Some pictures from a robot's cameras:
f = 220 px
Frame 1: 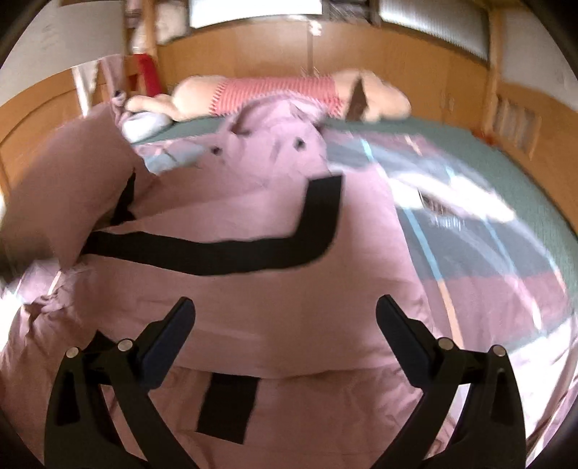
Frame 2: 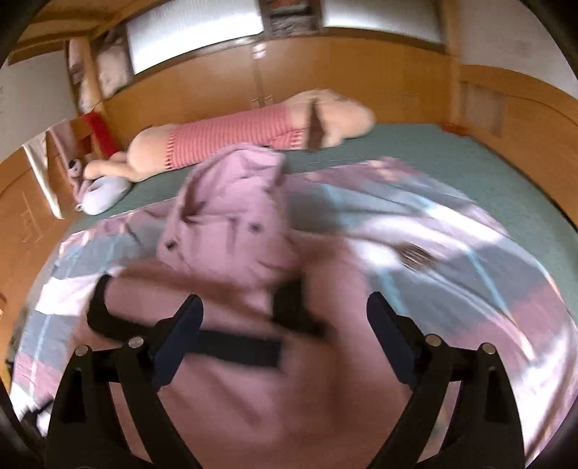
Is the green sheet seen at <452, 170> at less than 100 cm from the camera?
Yes
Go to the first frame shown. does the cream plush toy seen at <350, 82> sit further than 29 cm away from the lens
Yes
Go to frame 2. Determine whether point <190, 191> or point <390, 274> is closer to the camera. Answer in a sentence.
Point <390, 274> is closer.
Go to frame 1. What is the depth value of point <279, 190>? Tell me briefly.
27.1 cm from the camera.
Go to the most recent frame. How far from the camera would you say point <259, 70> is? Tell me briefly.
Looks like 80.1 cm.
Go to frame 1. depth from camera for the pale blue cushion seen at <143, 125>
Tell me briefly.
Estimated at 68.2 cm.
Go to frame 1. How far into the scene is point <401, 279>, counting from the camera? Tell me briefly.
Depth: 19.7 cm.
